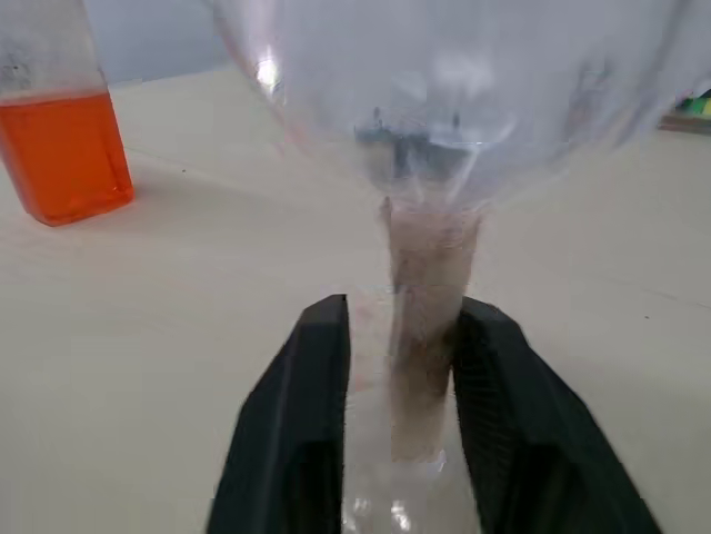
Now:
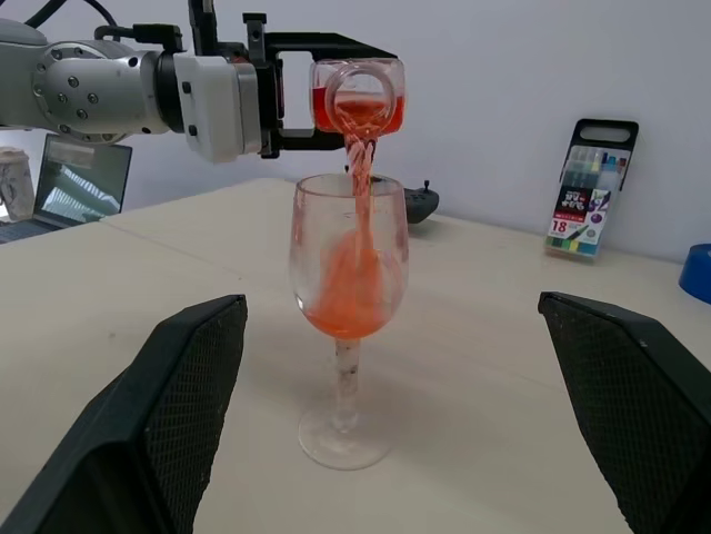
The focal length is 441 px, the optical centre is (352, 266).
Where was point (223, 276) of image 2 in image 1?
[178, 169]
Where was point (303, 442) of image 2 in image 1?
out of view
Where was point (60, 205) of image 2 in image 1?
out of view
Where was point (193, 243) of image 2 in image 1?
[141, 130]
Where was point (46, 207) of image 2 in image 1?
out of view
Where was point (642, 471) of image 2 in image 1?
on the gripper
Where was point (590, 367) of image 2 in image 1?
on the gripper
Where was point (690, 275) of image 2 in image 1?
out of view
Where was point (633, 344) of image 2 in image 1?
on the gripper
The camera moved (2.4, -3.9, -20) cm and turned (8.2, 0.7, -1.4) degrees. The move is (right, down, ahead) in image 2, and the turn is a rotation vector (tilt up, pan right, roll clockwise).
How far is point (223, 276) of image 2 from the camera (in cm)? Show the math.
In image 1: (178, 169)
Lens distortion: small
With the camera's turn undone = (178, 169) rotated by (-8.2, -0.7, 1.4) degrees = (177, 229)
Shift in y = 229 - 276 = -47 px
Pixels from centre = 229 - 266 = -37 px
Depth = (focal length × move down - pixels from centre × move ahead) / shift = (441 × (-3.9) - (-37) × (-20)) / (-47) = (-1719.9 - 740) / (-47) = -2459.9 / (-47) = 52.3 cm
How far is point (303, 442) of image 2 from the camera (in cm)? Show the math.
In image 1: out of view, so can't triangulate
Depth by eye ≈ 29.3 cm
